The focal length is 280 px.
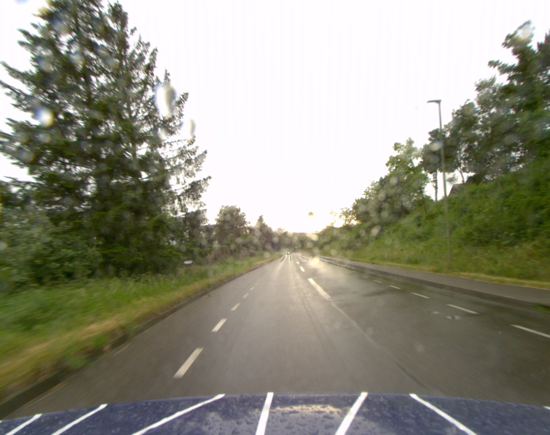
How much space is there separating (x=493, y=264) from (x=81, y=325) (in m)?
14.7

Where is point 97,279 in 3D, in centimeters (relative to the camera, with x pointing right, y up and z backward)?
(-656, -231, -997)

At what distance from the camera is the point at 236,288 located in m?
12.5

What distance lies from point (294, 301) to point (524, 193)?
11283mm

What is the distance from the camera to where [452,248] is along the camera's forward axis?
1326 centimetres

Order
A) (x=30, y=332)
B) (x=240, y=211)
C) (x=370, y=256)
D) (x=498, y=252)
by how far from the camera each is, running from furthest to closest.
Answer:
(x=240, y=211), (x=370, y=256), (x=498, y=252), (x=30, y=332)

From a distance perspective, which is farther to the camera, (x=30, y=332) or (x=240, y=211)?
(x=240, y=211)

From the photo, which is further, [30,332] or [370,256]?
[370,256]

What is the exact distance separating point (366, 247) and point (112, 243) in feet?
103

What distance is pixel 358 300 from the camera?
8618 mm

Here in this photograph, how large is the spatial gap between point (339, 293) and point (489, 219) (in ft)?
31.9

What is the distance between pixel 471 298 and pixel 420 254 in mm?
10158

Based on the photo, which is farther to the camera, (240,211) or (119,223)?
(240,211)

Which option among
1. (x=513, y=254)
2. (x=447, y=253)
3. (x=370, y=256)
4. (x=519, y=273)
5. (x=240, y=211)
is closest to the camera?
(x=519, y=273)

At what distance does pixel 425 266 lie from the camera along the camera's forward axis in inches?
661

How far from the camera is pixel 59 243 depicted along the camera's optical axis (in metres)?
9.31

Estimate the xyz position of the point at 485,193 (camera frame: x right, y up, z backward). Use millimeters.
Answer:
(16693, 1743, -22704)

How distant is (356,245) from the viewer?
129 ft

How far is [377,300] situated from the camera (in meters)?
8.26

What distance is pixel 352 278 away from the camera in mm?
14858

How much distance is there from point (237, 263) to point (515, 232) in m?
24.9

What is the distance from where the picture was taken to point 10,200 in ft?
35.4

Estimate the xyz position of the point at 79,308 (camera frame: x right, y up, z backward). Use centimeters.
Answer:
(-399, -186, -541)
